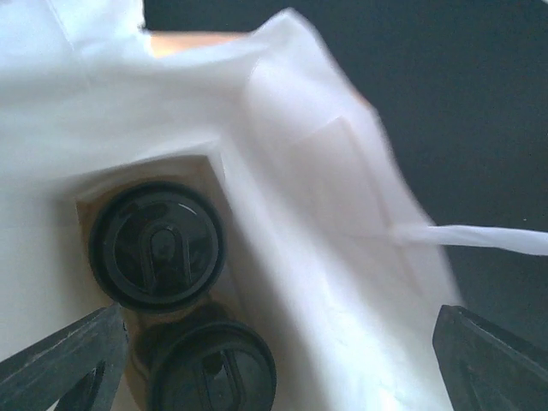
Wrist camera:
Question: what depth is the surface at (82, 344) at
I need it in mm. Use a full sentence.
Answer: The surface at (82, 344) appears at a camera distance of 75 mm.

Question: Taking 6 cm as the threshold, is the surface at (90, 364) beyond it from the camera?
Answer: Yes

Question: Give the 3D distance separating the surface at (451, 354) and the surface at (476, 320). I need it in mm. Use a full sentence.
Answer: The Euclidean distance from the surface at (451, 354) to the surface at (476, 320) measures 14 mm.

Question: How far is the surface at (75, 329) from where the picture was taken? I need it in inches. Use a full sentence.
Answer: The surface at (75, 329) sits 3.0 in from the camera.

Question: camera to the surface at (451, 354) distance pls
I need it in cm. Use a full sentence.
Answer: The camera sees the surface at (451, 354) at a depth of 8.5 cm.

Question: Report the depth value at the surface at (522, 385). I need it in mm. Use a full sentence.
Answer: The surface at (522, 385) is at a depth of 61 mm.

